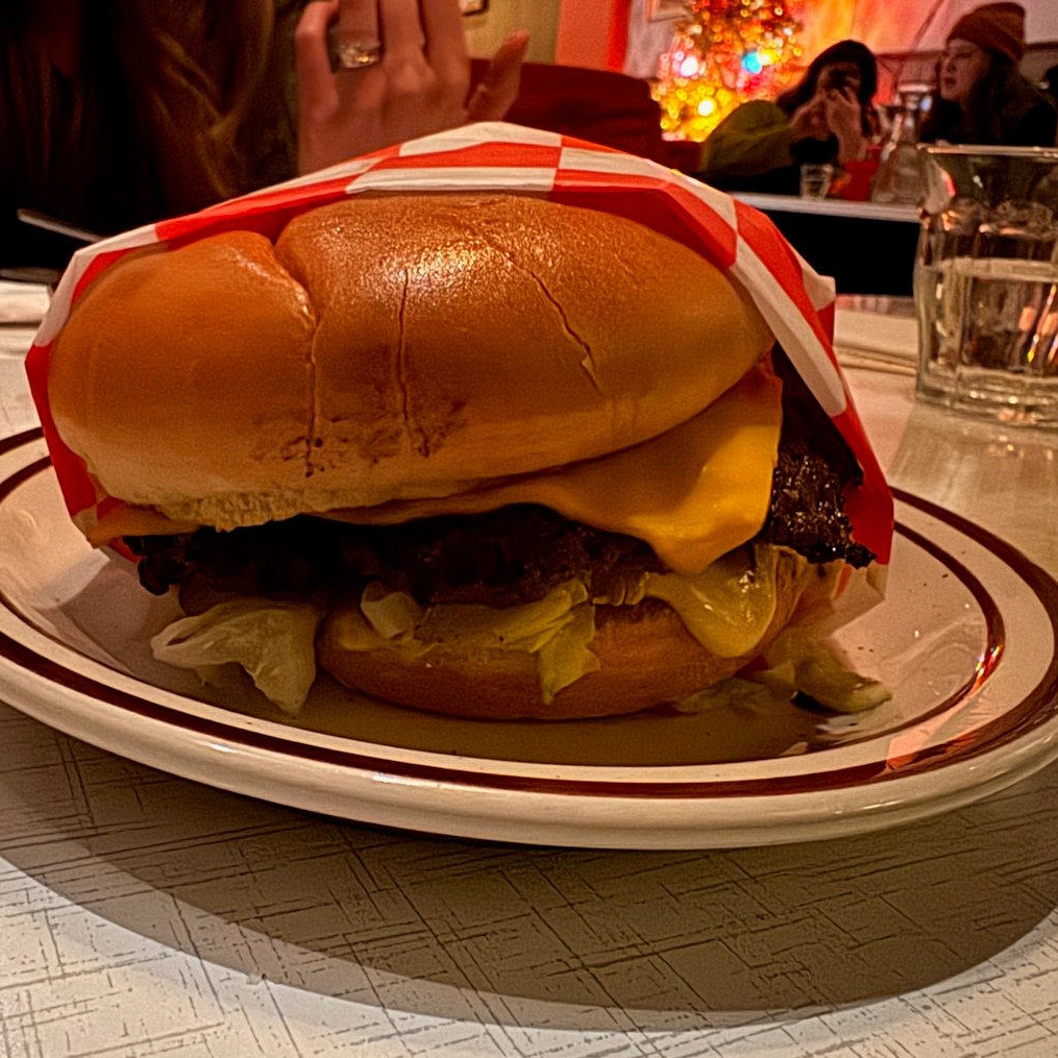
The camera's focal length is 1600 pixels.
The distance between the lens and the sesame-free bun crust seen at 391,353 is twenty-three centimetres.
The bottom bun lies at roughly twenty-five centimetres from the camera.
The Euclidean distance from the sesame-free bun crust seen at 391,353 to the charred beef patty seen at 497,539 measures four centimetres.
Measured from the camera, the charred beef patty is twenty-five centimetres away.
